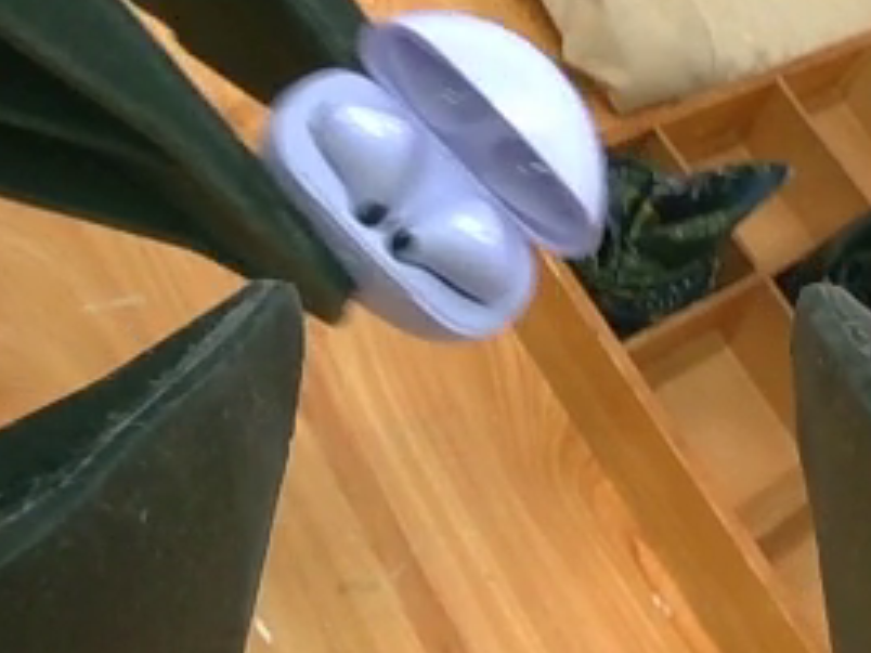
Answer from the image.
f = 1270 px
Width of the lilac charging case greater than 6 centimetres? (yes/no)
No.
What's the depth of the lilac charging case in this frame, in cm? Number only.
19.2
